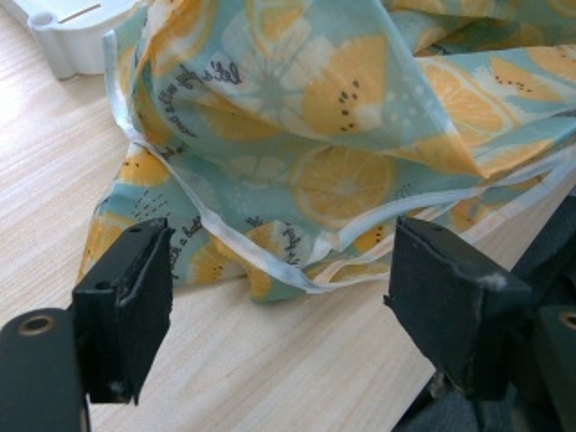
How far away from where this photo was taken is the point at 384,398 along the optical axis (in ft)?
0.531

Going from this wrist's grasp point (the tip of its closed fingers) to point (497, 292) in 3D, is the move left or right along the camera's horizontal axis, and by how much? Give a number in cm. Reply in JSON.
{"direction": "right", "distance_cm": 3.7}

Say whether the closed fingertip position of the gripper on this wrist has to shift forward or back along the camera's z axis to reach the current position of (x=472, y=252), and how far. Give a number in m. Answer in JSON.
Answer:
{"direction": "back", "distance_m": 0.031}

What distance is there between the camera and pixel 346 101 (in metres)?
0.099

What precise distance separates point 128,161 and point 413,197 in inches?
4.91

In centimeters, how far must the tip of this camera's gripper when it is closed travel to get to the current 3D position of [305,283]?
4.0

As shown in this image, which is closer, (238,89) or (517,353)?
(517,353)

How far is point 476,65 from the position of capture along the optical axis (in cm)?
15.7

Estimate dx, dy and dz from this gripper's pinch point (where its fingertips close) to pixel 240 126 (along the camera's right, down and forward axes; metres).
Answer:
(-0.016, -0.039, 0.022)

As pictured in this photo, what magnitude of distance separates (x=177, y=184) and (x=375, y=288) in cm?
10.2

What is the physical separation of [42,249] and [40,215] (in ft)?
0.066

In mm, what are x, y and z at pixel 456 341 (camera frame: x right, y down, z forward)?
(32, 24, 78)

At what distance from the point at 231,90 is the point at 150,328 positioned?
68 mm

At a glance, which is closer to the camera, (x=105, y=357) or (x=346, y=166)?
(x=105, y=357)

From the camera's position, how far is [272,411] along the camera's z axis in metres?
0.154

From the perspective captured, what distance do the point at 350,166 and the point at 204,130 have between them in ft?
0.203

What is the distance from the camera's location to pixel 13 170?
0.198m

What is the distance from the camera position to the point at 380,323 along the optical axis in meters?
0.178

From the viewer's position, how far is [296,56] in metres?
0.099

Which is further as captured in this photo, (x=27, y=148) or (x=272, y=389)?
(x=27, y=148)

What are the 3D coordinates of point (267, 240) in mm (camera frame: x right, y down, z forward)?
(-9, 10, 169)

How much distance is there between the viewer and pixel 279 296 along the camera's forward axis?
0.162m

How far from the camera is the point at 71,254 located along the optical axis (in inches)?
6.95

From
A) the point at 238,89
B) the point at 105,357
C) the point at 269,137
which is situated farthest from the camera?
the point at 269,137

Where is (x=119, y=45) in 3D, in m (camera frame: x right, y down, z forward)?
(-0.082, -0.083, 0.182)

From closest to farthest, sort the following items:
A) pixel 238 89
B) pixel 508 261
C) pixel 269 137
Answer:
1. pixel 238 89
2. pixel 269 137
3. pixel 508 261

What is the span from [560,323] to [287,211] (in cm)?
11.8
